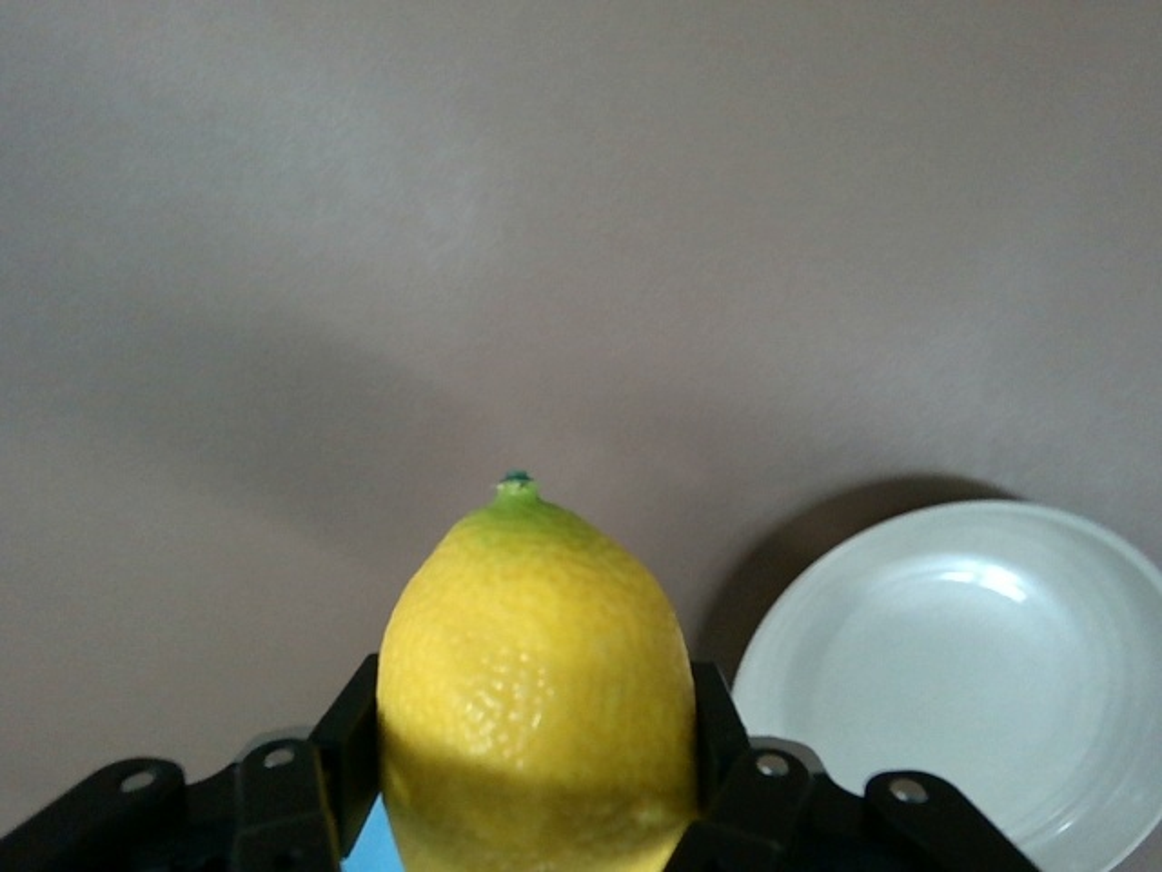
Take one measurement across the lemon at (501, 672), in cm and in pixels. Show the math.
Real size ≈ 6.0 cm
Endpoints: (380, 672), (689, 672)
Size in the image = 689 − 380 = 309 px
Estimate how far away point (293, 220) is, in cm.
27.8
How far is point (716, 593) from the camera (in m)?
0.31
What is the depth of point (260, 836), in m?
0.09
